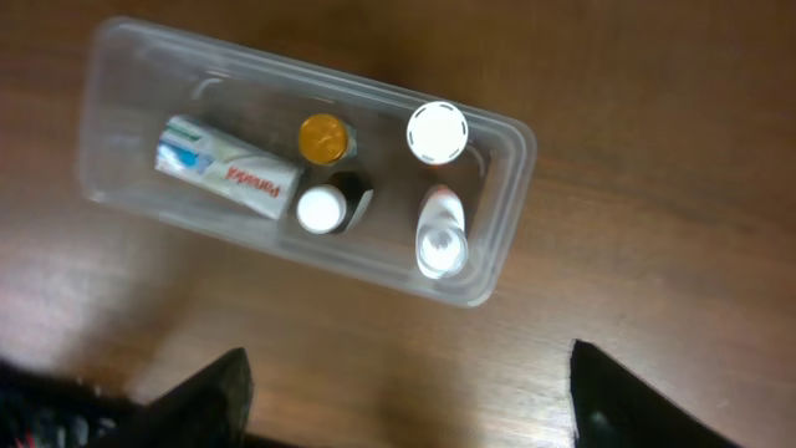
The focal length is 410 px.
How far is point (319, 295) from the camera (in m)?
0.400
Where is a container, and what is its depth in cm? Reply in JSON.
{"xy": [167, 74], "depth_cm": 38.5}
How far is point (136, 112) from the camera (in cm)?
39.3
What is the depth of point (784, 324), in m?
0.359
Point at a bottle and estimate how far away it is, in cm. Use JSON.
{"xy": [440, 244], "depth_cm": 24.0}
